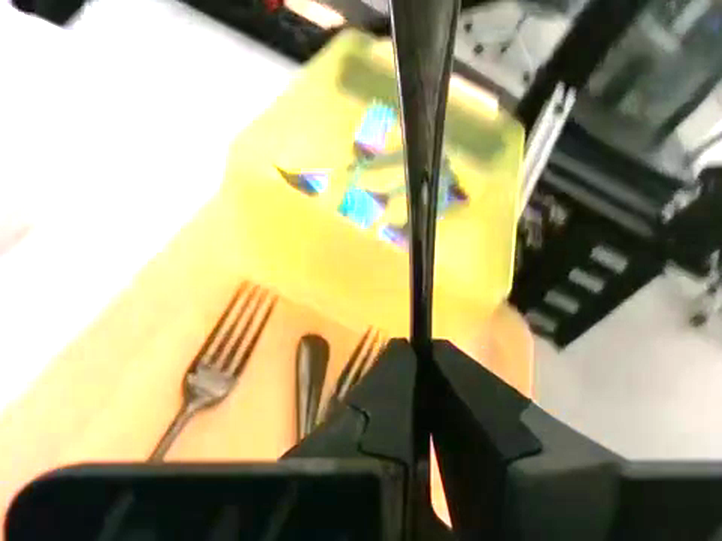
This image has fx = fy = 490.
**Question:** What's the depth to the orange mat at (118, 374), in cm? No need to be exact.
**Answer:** 23 centimetres

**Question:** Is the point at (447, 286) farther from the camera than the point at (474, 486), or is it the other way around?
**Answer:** the point at (447, 286)

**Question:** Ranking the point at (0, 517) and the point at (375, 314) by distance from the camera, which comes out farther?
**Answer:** the point at (375, 314)

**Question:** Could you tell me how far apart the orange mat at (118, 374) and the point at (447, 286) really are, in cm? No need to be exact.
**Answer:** 17 centimetres

